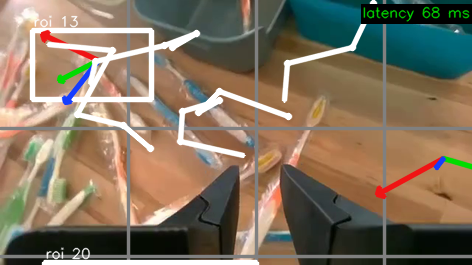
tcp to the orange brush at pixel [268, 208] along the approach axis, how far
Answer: 8.3cm
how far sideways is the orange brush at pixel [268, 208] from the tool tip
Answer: right by 1.5cm
